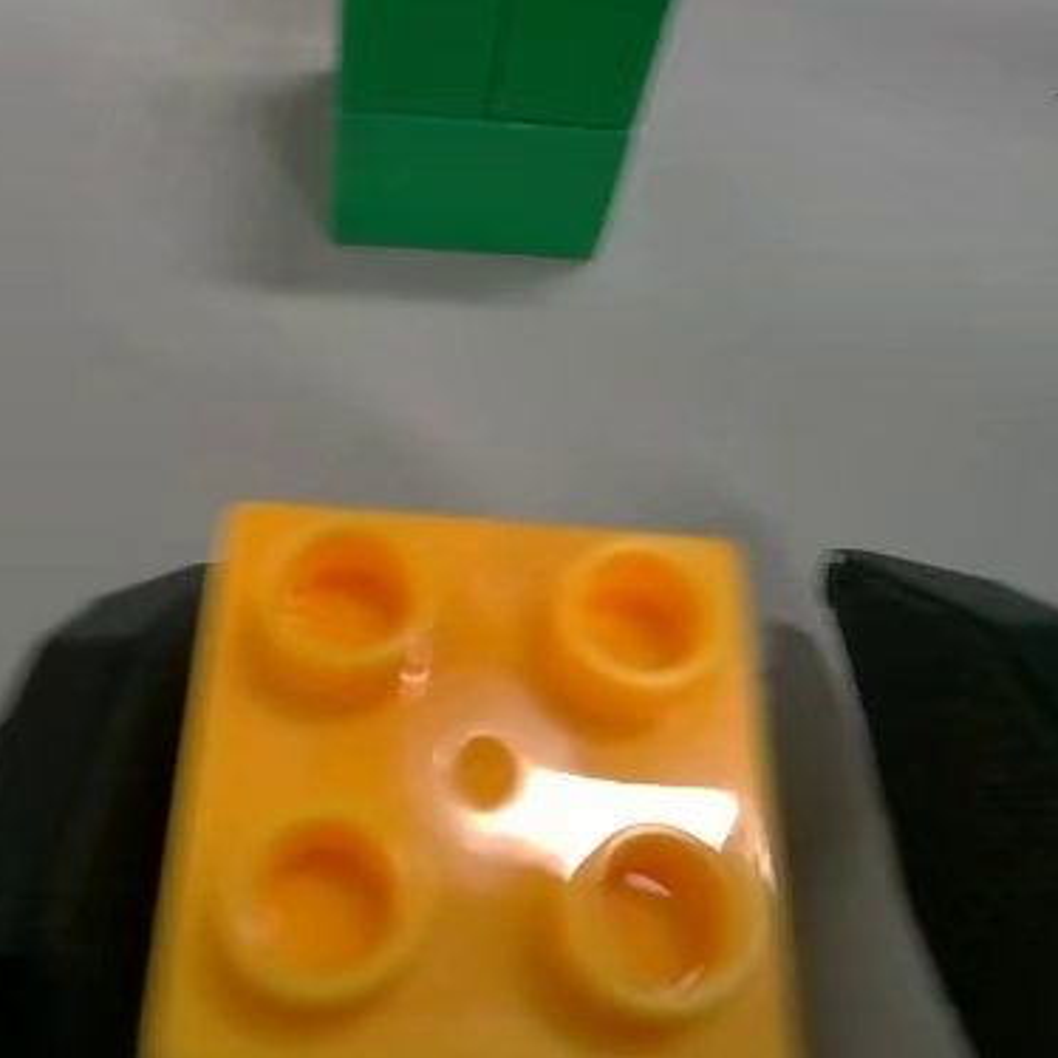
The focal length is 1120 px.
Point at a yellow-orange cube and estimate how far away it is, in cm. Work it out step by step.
Position in the image: (479, 804)
Opposite edges: (178, 793), (779, 834)
Apparent span = sqrt((779 - 178)**2 + (834 - 793)**2) = 602 px
Physical span ~ 3.7 cm
Depth = focal length * physical span / apparent span = 1120 * 3.7 / 602 = 6.9 cm
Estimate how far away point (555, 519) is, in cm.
10.4
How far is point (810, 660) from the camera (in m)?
0.097
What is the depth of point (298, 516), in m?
0.076
